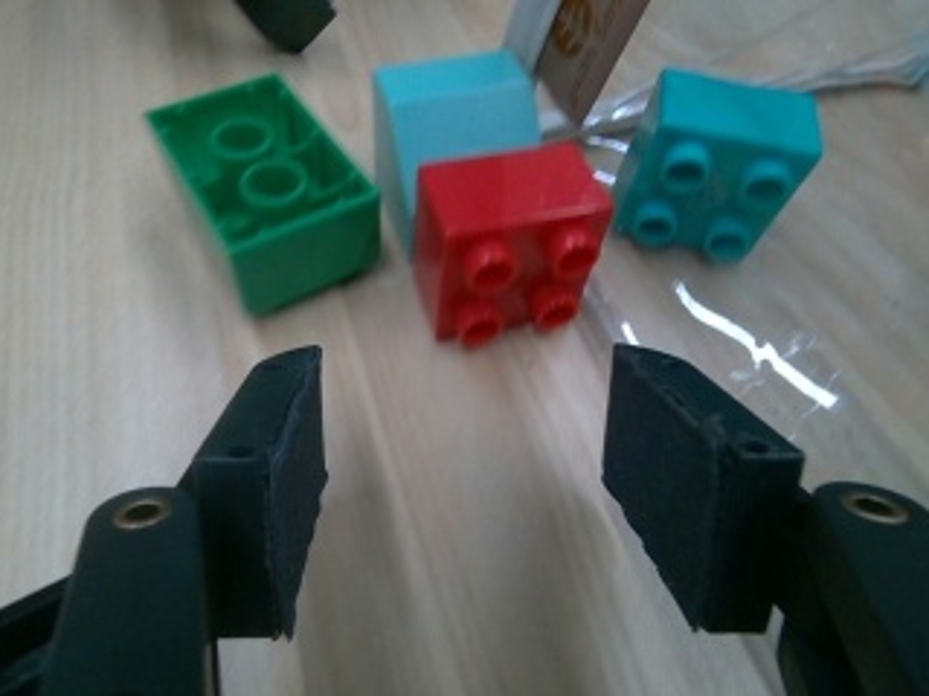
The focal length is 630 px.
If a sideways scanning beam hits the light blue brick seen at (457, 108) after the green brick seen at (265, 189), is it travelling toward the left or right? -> right
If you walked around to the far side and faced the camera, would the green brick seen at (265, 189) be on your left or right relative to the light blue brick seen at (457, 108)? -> right
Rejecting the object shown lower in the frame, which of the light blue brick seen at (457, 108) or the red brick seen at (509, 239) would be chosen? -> the light blue brick
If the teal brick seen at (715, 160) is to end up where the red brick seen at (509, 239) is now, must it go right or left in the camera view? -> left
